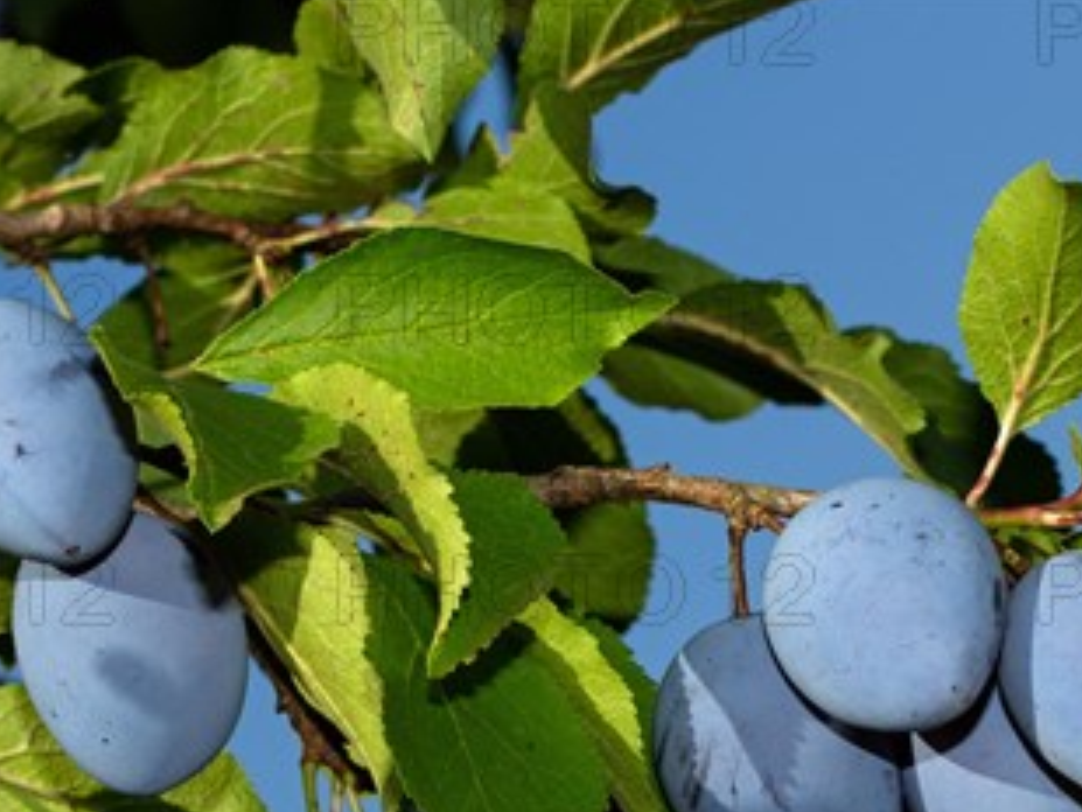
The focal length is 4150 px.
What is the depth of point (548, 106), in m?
0.653
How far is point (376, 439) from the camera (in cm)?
50.6
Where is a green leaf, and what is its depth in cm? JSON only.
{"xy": [442, 320], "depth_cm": 52.7}
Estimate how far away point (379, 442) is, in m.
0.506
